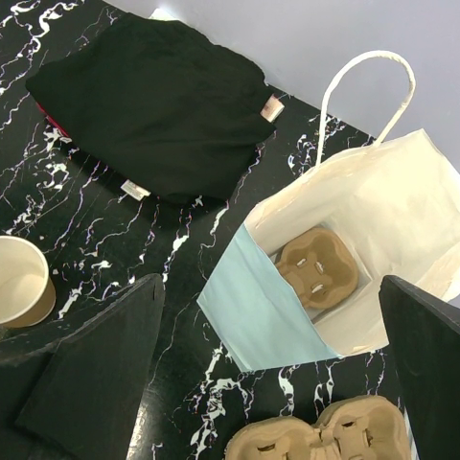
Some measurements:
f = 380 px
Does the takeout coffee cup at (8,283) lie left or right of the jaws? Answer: Left
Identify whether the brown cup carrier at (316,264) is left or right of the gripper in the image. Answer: Right
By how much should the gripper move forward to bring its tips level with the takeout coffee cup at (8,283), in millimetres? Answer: 143 mm
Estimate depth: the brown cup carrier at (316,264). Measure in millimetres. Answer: 554 mm
